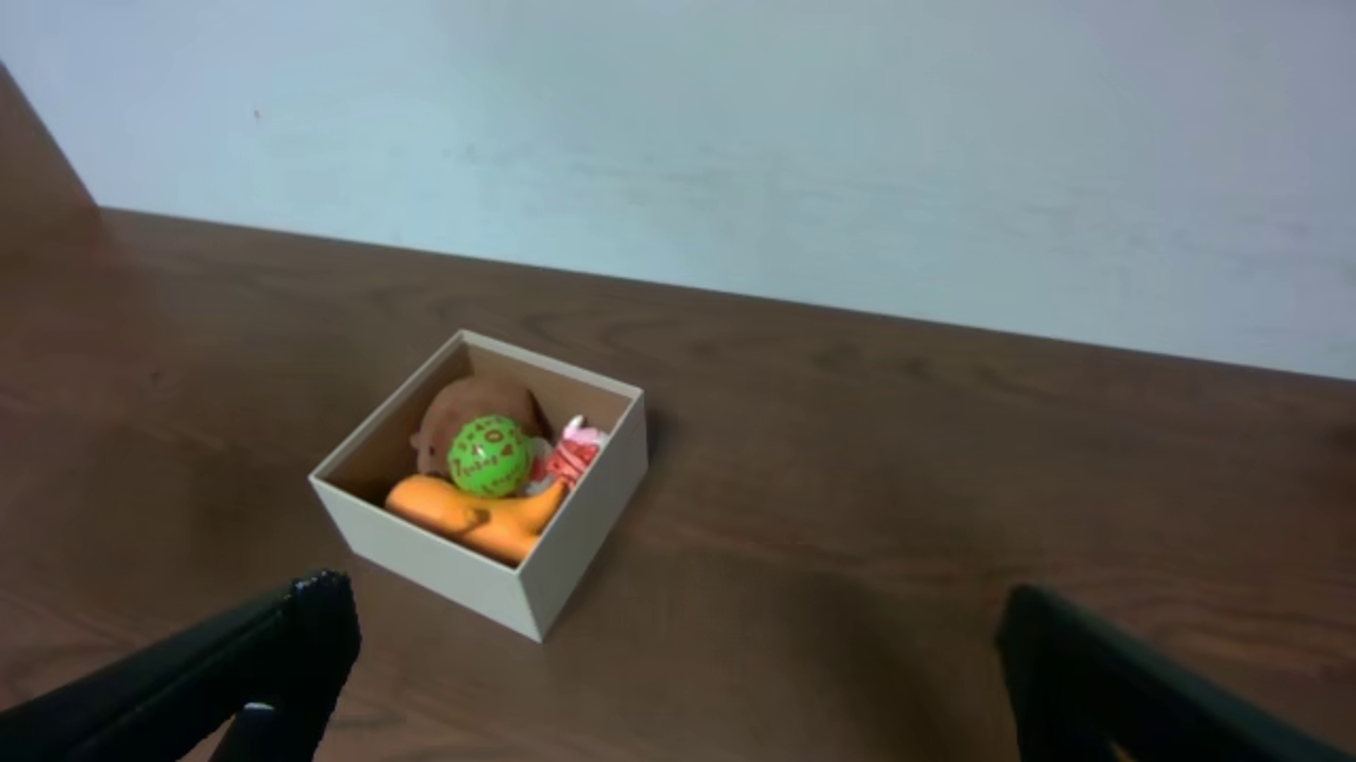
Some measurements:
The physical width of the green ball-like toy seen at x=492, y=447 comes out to 6cm.
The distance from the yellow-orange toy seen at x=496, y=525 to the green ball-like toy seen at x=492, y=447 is 6cm.
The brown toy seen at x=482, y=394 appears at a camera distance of 58cm.
